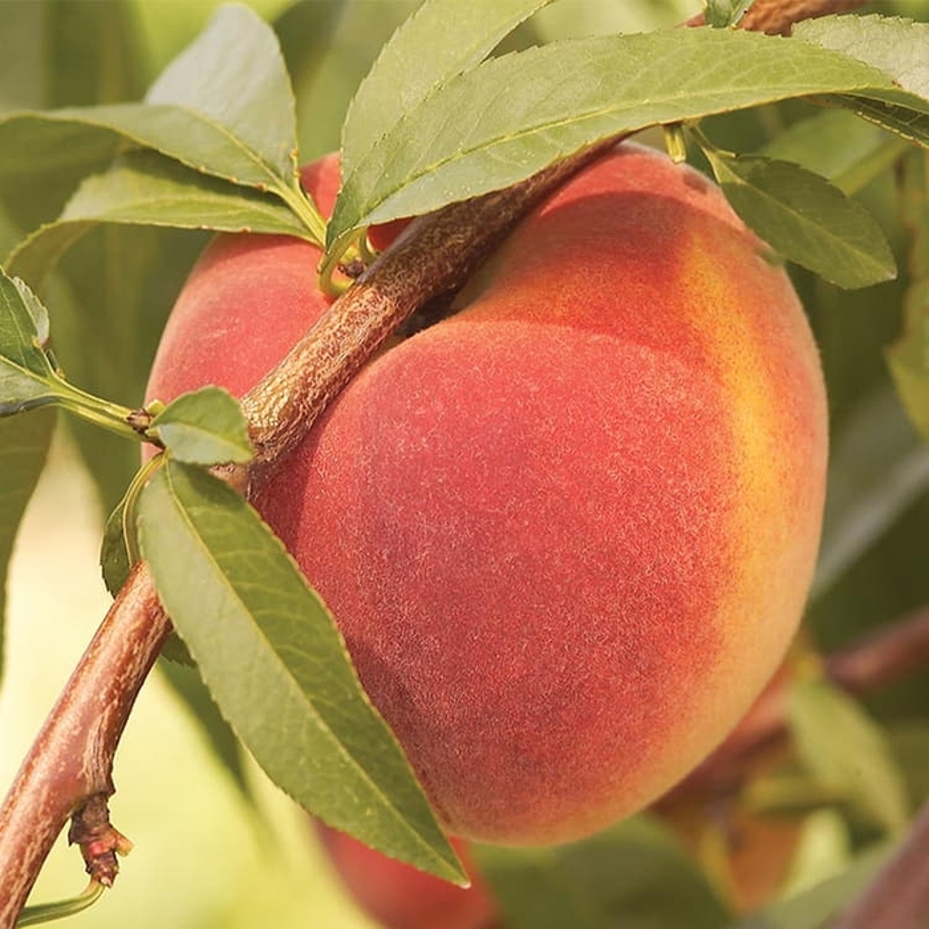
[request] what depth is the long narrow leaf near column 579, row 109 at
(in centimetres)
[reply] Around 24.3 centimetres
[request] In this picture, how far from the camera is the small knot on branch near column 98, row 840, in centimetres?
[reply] Around 23.6 centimetres
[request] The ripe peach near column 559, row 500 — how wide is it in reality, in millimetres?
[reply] Around 78 millimetres
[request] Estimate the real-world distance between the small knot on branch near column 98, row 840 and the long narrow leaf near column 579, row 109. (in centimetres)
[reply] Around 9.2 centimetres
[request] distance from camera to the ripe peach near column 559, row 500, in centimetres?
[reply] Around 25.2 centimetres
